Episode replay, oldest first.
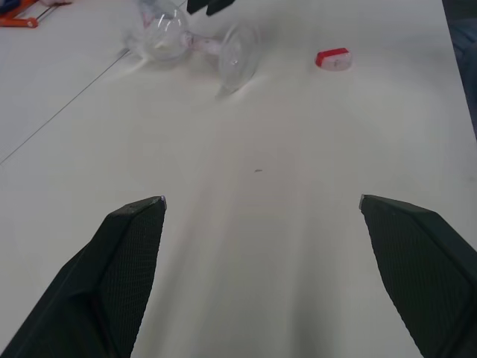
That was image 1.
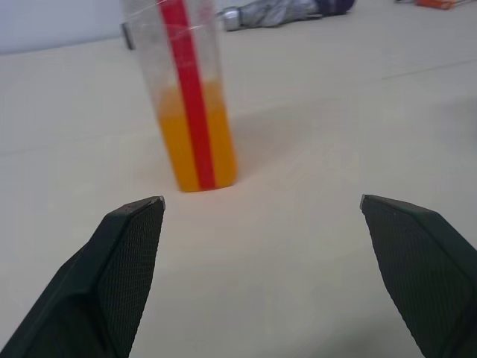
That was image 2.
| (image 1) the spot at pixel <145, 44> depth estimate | 30.9 cm |
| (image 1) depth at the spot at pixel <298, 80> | 29.8 cm |
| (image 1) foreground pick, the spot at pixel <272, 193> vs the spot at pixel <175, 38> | the spot at pixel <272, 193> |
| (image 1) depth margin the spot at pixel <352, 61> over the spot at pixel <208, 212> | 11.3 cm |
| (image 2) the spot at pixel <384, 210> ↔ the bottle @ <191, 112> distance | 11.5 cm |
